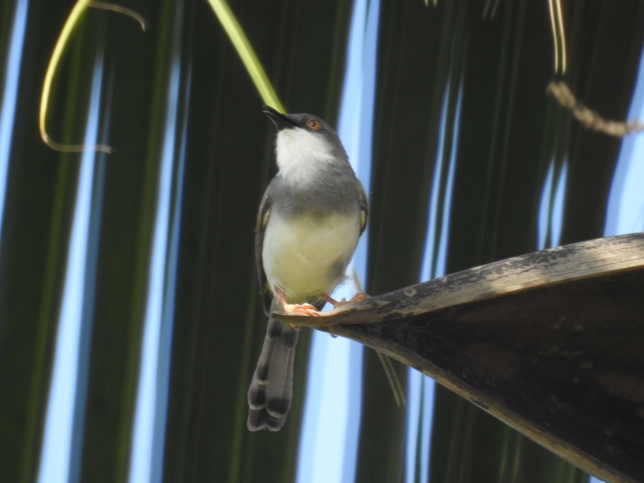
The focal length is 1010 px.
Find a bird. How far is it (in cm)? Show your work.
Location: (301, 247)
Opposite edges: (270, 428), (322, 121)
Apparent size = sqrt((322 - 270)^2 + (428 - 121)^2) = 311 px
Physical size: about 10.6 cm
Distance = focal length * physical size / apparent size = 1010 * 10.6 / 311 = 34.4 cm
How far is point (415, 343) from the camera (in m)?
0.200
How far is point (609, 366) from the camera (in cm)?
21.5
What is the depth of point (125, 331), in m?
0.320
